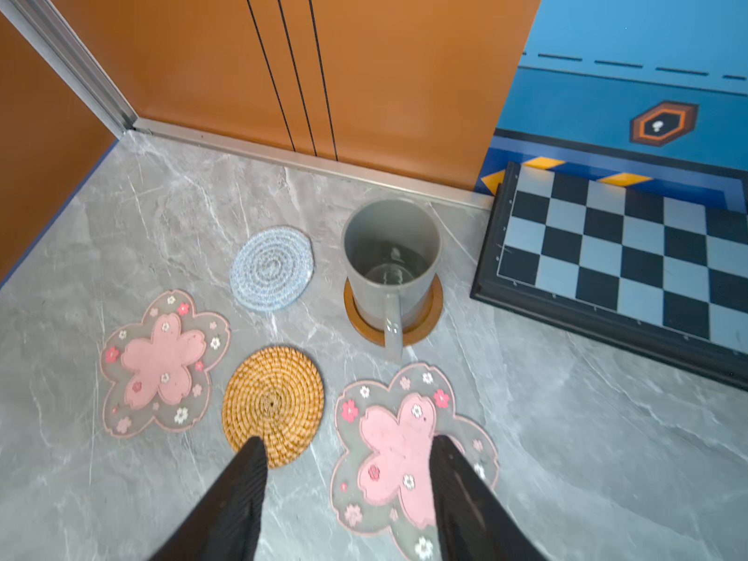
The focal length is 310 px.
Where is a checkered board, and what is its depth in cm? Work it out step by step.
Position in the image: (674, 279)
Edges: (638, 352), (676, 200)
Span in pixels = sqrt((676 - 638)^2 + (352 - 200)^2) = 157 px
Physical span ≈ 15.7 cm
Depth = focal length * physical span / span in pixels = 310 * 15.7 / 157 = 31.0 cm
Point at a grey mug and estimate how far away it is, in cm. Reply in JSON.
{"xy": [391, 232], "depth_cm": 30.0}
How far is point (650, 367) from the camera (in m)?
0.303
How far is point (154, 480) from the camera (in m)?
0.311
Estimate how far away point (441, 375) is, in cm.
31.8
